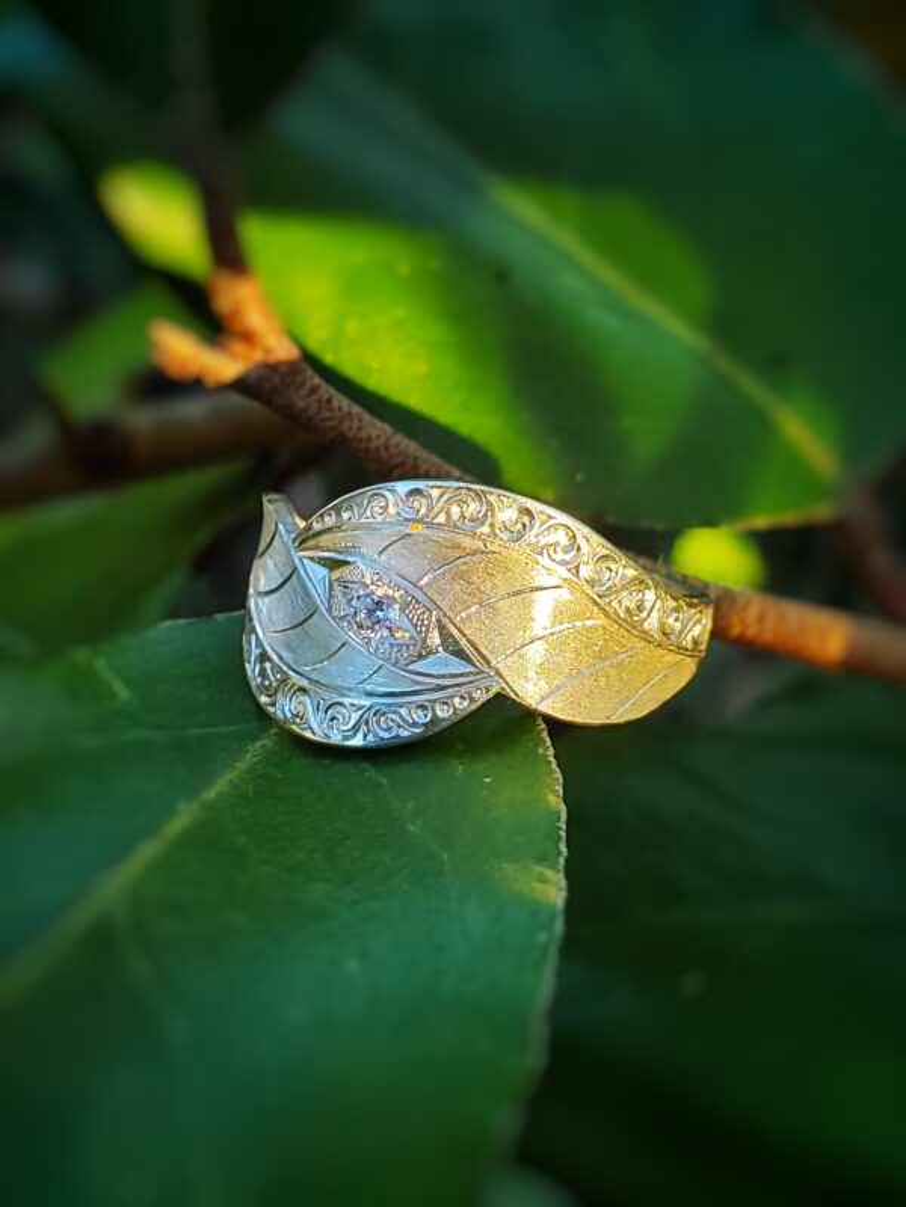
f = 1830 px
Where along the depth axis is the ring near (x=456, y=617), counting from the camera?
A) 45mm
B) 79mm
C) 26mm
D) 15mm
B
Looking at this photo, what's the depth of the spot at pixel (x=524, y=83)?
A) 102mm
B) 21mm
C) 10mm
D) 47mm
A
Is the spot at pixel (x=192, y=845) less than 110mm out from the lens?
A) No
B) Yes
B
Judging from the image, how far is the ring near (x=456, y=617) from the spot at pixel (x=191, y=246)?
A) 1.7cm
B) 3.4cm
B
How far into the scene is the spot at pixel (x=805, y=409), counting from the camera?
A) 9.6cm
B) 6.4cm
A
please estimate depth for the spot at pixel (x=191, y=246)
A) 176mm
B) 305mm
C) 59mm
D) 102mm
D
